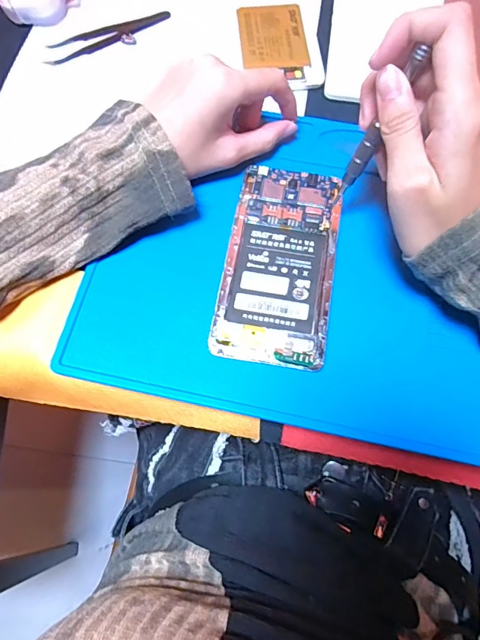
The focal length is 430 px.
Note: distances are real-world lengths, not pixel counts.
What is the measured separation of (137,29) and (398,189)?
11.50 inches

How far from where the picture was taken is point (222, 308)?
0.268 metres

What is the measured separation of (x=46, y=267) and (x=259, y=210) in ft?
0.469

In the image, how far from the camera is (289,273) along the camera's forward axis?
27.8 cm

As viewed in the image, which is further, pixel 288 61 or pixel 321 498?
pixel 288 61

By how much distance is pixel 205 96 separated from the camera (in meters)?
0.257

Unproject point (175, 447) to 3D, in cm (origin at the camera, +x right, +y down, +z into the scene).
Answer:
(-5.5, 10.9, 36.4)

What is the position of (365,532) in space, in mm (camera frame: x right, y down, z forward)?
(86, 145, 291)

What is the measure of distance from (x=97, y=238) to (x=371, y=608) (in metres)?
0.290

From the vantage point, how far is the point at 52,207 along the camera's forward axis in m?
0.257

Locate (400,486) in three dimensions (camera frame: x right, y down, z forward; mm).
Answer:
(121, 126, 323)

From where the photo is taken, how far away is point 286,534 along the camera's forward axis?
28.1 centimetres

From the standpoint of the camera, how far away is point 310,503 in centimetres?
30.7

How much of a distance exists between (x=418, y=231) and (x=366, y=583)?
219 mm

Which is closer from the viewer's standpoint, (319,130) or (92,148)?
(92,148)

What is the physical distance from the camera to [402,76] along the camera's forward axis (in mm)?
207

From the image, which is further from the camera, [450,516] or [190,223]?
[450,516]

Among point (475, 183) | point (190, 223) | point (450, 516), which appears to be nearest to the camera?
point (475, 183)

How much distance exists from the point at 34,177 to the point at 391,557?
337 millimetres

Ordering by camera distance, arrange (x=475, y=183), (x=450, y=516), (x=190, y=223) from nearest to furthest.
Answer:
(x=475, y=183) < (x=190, y=223) < (x=450, y=516)

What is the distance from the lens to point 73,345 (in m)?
0.266

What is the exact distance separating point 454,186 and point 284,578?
24.4 centimetres

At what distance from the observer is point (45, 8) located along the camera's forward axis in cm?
35.6
